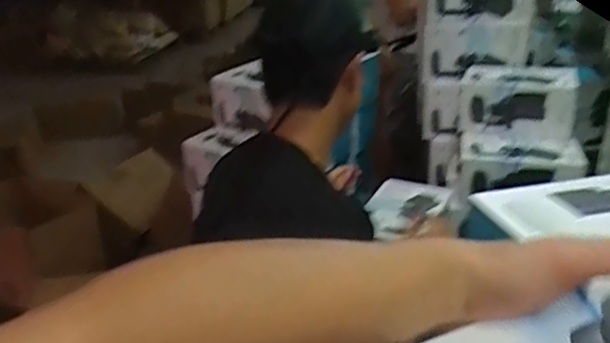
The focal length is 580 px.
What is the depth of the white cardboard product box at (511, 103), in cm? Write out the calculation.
Edge pixels: (458, 95), (577, 105)
Physical size ≈ 27.2 cm
Size in pixels = √((577 - 458)² + (105 - 95)²) = 119 px
Distance from the camera = focal length · physical size / size in pixels = 580 · 27.2 / 119 = 132.6 cm
